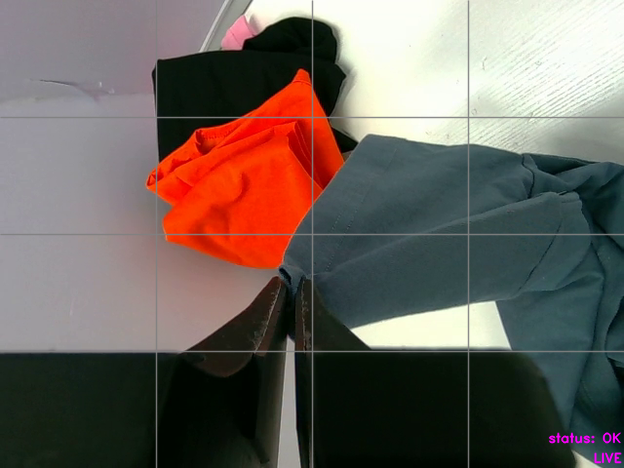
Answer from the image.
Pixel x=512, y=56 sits 11 inches from the camera.
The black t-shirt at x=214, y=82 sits 15 inches from the camera.
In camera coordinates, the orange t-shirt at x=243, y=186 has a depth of 15 inches.
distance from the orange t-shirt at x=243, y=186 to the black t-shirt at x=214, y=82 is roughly 5 inches
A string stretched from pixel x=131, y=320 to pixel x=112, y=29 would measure 13 inches.
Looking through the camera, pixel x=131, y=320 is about 17 inches away.
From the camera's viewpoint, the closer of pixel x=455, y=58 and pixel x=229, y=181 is pixel x=455, y=58.
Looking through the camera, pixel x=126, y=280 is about 17 inches away.
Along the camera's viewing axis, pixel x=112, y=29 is 16 inches out.
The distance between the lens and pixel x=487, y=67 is 12 inches.
